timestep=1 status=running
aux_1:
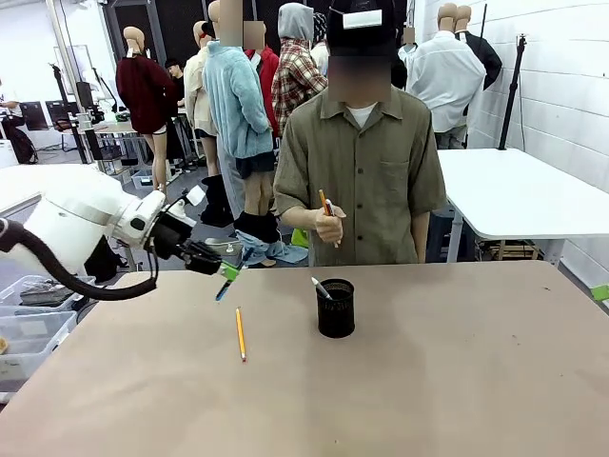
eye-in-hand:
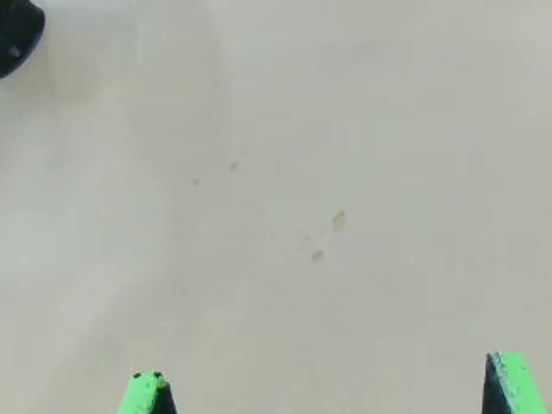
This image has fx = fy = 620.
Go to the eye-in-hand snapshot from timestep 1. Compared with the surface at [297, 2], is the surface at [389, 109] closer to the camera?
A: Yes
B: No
A
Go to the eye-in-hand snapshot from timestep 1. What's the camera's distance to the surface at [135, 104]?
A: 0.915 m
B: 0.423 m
B
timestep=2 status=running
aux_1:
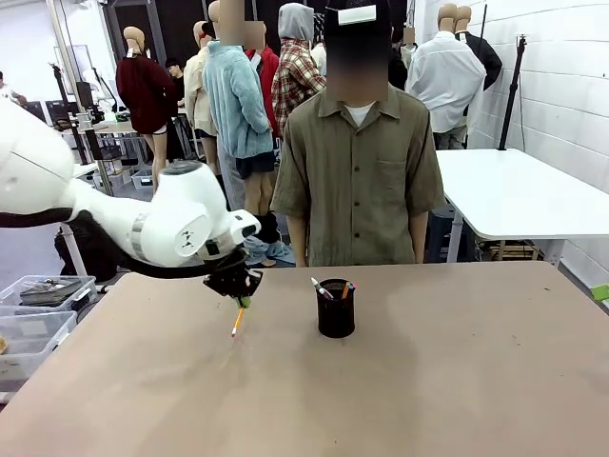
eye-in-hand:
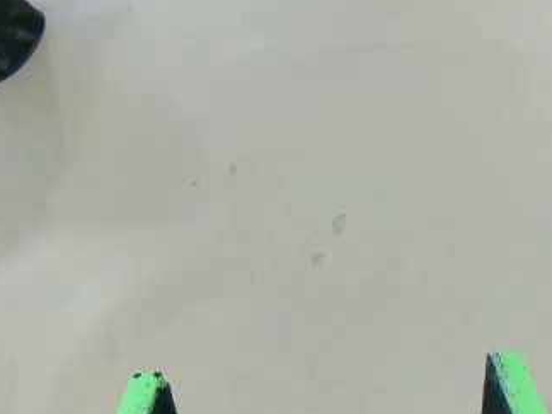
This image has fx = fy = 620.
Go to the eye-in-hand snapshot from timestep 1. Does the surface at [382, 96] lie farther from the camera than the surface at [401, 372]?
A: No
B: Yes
B
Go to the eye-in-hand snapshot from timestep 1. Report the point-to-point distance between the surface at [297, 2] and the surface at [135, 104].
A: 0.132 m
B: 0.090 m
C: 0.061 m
A
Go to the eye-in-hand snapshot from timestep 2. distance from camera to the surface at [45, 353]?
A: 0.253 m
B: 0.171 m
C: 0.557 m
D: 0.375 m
D
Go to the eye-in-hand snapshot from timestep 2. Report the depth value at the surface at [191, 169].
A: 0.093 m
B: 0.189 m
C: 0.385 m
C
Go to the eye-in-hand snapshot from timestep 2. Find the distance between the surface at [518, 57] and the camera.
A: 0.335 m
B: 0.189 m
A
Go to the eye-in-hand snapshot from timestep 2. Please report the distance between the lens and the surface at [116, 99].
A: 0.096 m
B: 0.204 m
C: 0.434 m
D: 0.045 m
C
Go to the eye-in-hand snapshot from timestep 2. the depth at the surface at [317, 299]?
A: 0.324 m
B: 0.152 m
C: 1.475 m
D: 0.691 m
A
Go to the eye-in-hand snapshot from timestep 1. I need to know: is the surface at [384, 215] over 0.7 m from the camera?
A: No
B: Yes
A
